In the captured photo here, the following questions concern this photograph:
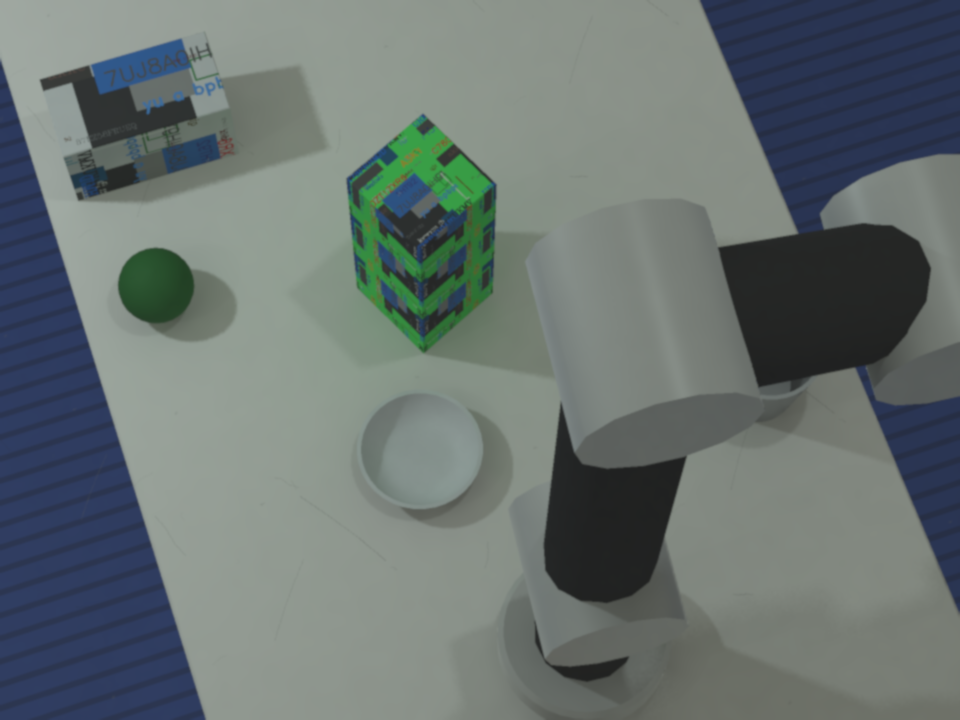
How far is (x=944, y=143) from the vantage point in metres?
2.61

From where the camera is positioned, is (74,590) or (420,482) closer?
(420,482)

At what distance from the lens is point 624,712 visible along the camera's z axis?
5.654 feet

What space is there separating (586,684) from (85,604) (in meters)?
0.84

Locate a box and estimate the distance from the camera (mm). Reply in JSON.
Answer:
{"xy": [423, 232], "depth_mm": 1661}

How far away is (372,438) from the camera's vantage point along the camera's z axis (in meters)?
1.80

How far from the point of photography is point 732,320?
1.17 metres

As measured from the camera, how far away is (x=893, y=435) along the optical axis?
8.191ft

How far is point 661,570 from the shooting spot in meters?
1.55

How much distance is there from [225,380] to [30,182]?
2.720 ft

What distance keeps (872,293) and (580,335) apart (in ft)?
0.53

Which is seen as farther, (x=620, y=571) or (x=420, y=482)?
(x=420, y=482)

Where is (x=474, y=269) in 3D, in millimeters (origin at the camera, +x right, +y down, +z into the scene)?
(-4, -64, 1778)

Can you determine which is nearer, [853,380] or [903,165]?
[903,165]

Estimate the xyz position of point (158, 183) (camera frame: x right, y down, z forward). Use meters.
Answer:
(-0.243, -0.133, 1.885)

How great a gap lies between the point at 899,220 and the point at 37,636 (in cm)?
136.4

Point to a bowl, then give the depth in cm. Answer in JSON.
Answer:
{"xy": [419, 449], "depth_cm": 180.9}

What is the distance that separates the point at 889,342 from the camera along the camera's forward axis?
124.4cm

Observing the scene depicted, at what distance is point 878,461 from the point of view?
5.948 feet
